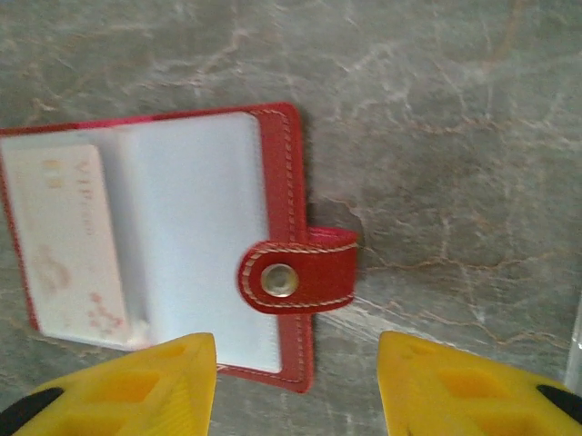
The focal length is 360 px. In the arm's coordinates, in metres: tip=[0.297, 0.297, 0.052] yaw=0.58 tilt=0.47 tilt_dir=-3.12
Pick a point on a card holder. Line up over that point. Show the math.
Card holder: pixel (213, 252)
Going straight down, the gripper lands at: (313, 325)
Error right in the image: about -0.046 m
Error up in the image: about 0.012 m
Image right, in the arm's axes = (cos(yaw), sin(yaw)) = (cos(0.58), sin(0.58)) = (0.836, 0.548)
Image up, in the arm's axes = (-sin(yaw), cos(yaw)) = (-0.548, 0.836)
Move = error right * image right + error up * image up = -0.046 * (0.836, 0.548) + 0.012 * (-0.548, 0.836) = (-0.045, -0.015) m
Target = tip + move = (0.297, 0.297) + (-0.045, -0.015) = (0.252, 0.282) m
Distance to move = sqrt((-0.045)^2 + (-0.015)^2) = 0.047 m
Lined up before moving (within 0.02 m)? 0.047 >= 0.02, so no
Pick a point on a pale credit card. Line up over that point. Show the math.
Pale credit card: pixel (55, 185)
Going straight down, the gripper lands at: (313, 325)
Error right in the image: about -0.121 m
Error up in the image: about 0.035 m
Image right, in the arm's axes = (cos(yaw), sin(yaw)) = (cos(0.58), sin(0.58)) = (0.836, 0.548)
Image up, in the arm's axes = (-sin(yaw), cos(yaw)) = (-0.548, 0.836)
Move = error right * image right + error up * image up = -0.121 * (0.836, 0.548) + 0.035 * (-0.548, 0.836) = (-0.120, -0.037) m
Target = tip + move = (0.297, 0.297) + (-0.120, -0.037) = (0.177, 0.260) m
Distance to move = sqrt((-0.120)^2 + (-0.037)^2) = 0.126 m
Lined up before moving (within 0.02 m)? 0.126 >= 0.02, so no
